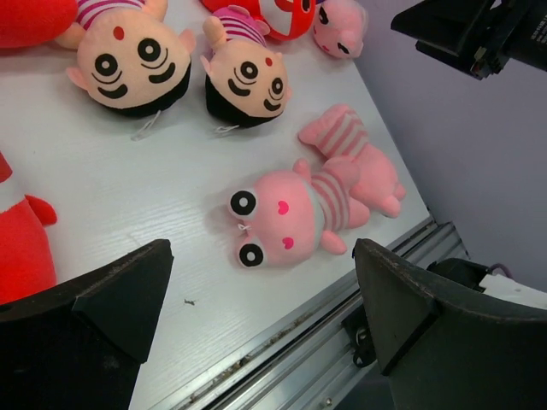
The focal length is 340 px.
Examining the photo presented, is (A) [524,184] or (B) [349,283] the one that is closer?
(B) [349,283]

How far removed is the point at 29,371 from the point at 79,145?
0.337 m

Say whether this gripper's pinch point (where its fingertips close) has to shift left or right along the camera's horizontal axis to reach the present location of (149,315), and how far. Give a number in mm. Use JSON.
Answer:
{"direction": "left", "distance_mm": 42}

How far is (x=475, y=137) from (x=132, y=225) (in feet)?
2.049

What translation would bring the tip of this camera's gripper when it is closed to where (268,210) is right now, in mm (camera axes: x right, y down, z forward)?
(-2, -15, 227)

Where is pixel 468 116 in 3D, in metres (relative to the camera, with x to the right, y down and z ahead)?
(0.368, -0.178, 0.632)

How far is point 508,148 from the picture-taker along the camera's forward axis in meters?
0.602

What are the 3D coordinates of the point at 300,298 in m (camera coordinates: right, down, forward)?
(0.032, 0.117, 0.443)

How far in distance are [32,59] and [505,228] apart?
0.788m

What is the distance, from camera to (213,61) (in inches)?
15.92

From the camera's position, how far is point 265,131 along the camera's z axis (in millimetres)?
502

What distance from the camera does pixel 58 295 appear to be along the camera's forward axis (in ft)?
0.283

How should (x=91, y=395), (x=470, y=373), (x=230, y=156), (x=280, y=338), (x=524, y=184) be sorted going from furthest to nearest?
(x=524, y=184), (x=230, y=156), (x=280, y=338), (x=91, y=395), (x=470, y=373)

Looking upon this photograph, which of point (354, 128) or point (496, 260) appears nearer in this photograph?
point (354, 128)

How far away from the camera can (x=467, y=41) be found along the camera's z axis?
0.934 ft

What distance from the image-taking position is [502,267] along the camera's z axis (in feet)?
2.095

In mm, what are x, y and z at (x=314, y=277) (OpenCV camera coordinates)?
(55, 94, 468)

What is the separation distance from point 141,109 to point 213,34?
0.490ft

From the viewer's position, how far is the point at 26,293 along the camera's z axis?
241 mm

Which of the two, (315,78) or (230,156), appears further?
(315,78)

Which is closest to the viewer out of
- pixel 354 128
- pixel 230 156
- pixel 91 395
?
pixel 91 395

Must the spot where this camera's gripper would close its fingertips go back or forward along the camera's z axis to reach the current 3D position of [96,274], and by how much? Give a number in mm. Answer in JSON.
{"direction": "back", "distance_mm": 47}

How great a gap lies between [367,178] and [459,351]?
0.440 meters

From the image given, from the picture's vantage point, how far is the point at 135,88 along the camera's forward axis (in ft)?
1.076

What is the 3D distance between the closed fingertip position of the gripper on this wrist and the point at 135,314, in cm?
5.9

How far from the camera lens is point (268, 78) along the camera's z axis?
410 mm

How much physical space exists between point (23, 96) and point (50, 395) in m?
0.363
